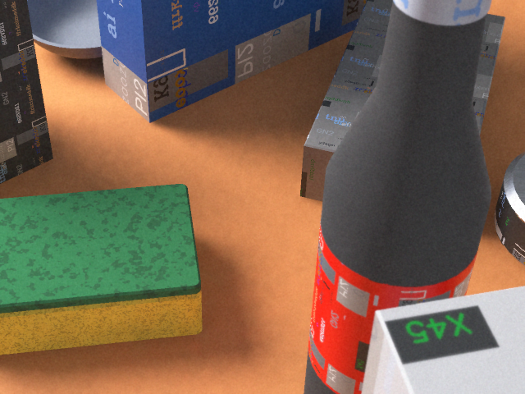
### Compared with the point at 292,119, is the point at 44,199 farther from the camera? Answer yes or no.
no

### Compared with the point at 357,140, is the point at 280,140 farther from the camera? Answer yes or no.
yes

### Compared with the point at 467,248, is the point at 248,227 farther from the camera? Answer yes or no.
yes

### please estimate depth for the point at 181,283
43.2cm

